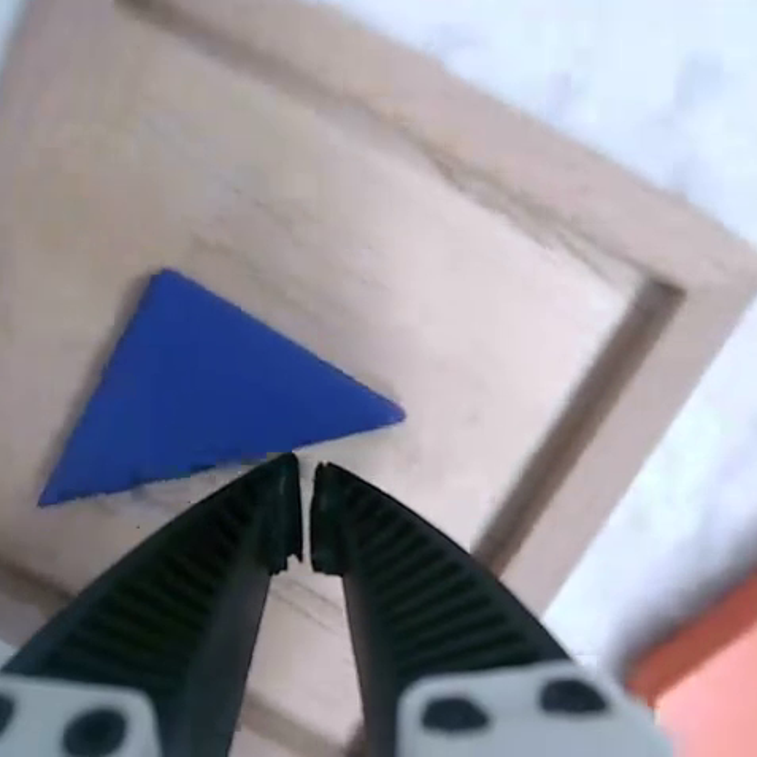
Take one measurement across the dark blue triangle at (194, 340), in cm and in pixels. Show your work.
True span ≈ 3.4 cm
Endpoints: (179, 273), (223, 463)
Apparent span = √((223 − 179)² + (463 − 273)²) = 195 px
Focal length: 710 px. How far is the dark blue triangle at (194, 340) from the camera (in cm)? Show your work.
Distance from the camera = focal length × true span / apparent span = 710 × 3.4 / 195 = 12.4 cm
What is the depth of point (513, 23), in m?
0.111
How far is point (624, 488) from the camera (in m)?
0.124
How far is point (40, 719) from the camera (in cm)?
7.2
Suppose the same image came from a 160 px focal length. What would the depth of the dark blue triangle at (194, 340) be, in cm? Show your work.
Distance from the camera = focal length × true span / apparent span = 160 × 3.4 / 195 = 2.8 cm
